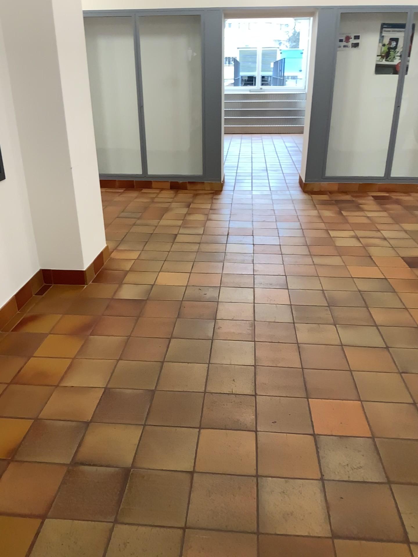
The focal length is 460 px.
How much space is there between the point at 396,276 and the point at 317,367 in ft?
4.92

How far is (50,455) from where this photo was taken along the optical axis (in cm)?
194

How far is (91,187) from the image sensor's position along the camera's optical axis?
3578 millimetres

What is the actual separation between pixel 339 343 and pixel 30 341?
1822 mm

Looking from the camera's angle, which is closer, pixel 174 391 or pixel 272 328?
pixel 174 391

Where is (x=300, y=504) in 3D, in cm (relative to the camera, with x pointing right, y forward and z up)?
(34, 171, -86)

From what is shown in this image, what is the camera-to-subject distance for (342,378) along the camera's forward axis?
7.93 ft

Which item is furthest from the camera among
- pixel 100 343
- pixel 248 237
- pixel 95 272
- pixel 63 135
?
pixel 248 237

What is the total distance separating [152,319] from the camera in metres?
3.00

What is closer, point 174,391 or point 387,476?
point 387,476

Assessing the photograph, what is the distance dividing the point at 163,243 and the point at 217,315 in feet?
4.88

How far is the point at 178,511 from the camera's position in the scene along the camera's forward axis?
1682 mm

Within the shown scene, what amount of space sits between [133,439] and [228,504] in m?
0.53

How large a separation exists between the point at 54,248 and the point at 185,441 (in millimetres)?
1953

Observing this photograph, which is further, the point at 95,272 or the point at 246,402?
the point at 95,272

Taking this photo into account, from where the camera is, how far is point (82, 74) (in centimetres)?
333

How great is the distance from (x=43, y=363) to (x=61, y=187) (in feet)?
4.28

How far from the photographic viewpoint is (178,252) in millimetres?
4133

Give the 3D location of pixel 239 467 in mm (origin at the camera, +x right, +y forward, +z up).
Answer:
(127, 1871, -790)

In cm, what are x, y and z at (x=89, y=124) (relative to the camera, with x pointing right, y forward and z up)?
(-90, 352, 113)

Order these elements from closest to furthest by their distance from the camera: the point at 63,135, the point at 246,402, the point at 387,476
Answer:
the point at 387,476, the point at 246,402, the point at 63,135

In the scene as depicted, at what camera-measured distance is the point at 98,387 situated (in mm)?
2354

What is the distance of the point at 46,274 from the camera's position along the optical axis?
3.46 m
